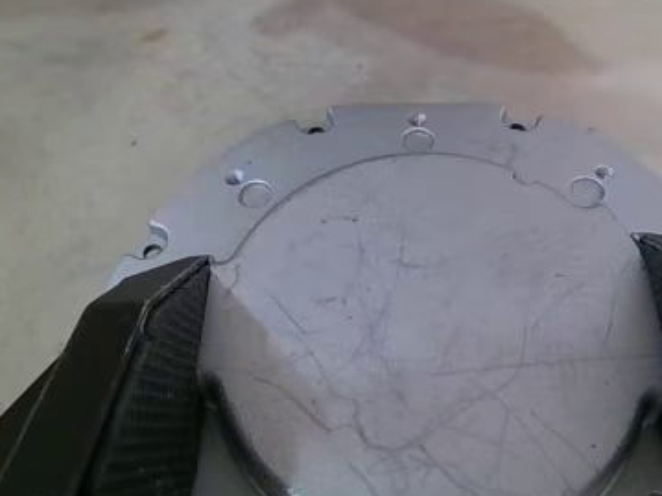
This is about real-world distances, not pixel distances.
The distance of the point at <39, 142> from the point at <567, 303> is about 11.7 centimeters.
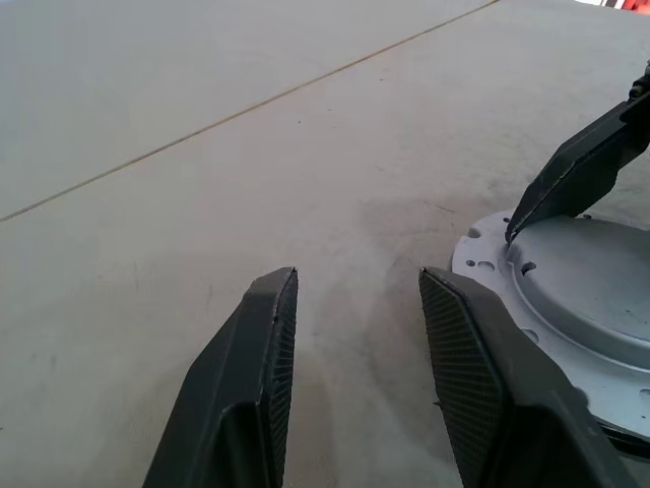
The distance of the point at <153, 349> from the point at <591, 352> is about 13.7 centimeters.
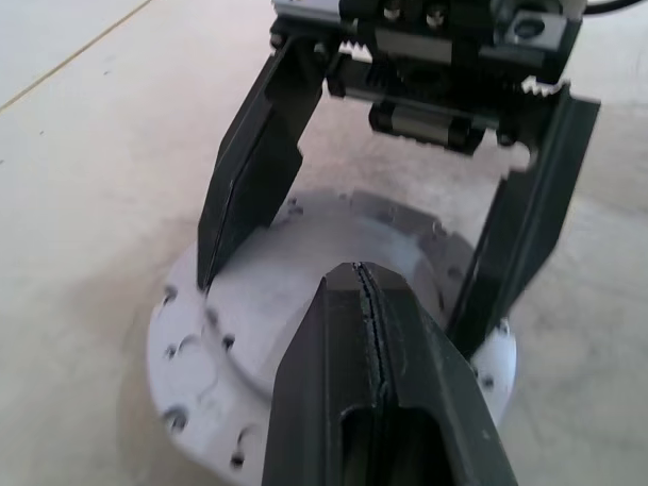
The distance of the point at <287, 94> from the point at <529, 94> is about 6.5 centimeters.
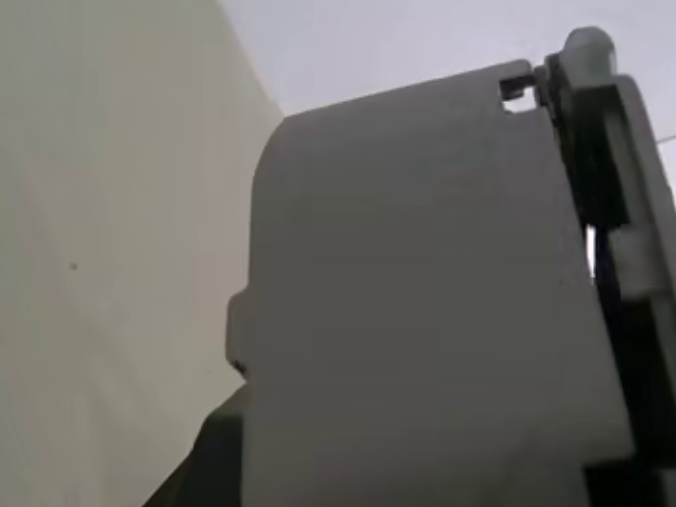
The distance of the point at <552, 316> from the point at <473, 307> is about 0.7 centimeters.
